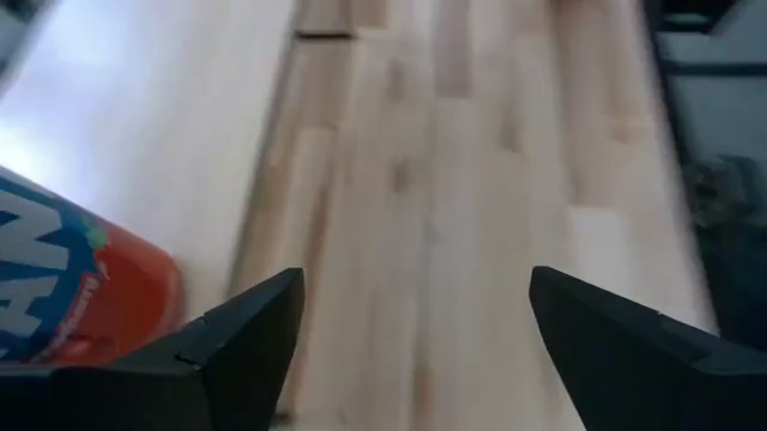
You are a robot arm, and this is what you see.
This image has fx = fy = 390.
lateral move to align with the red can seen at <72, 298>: 11.4 cm left
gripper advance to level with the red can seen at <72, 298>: 1.3 cm
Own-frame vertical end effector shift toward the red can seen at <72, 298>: Down
